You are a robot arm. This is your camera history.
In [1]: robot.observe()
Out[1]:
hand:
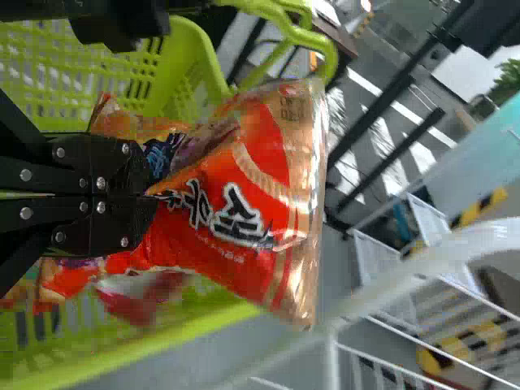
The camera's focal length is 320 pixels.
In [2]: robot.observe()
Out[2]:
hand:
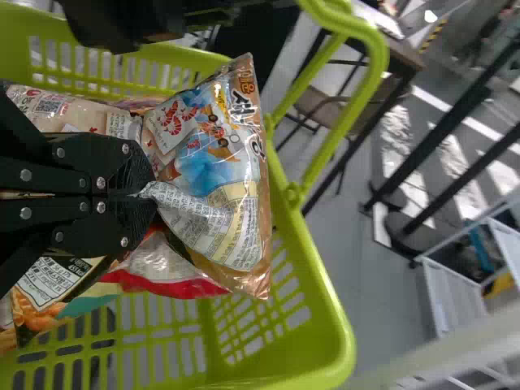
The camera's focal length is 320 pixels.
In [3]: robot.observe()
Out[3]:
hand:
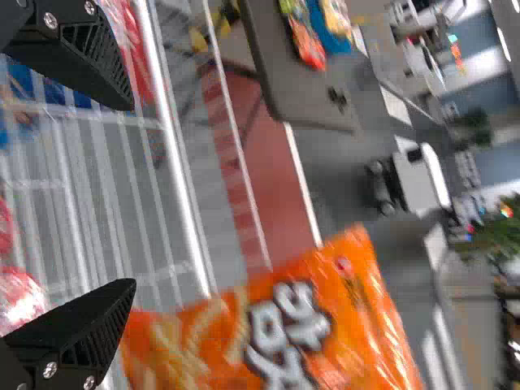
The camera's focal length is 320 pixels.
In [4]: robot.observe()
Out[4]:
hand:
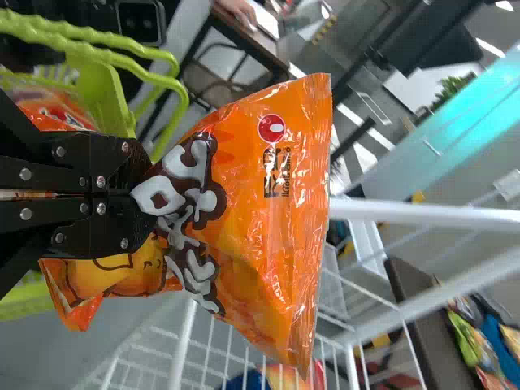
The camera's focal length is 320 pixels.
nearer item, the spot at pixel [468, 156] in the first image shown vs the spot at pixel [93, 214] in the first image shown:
The spot at pixel [93, 214] in the first image shown
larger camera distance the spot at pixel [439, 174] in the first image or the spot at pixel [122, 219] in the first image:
The spot at pixel [439, 174] in the first image
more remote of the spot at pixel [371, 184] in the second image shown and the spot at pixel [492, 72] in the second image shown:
The spot at pixel [371, 184] in the second image shown
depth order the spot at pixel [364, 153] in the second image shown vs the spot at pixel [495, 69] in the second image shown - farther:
The spot at pixel [364, 153] in the second image shown
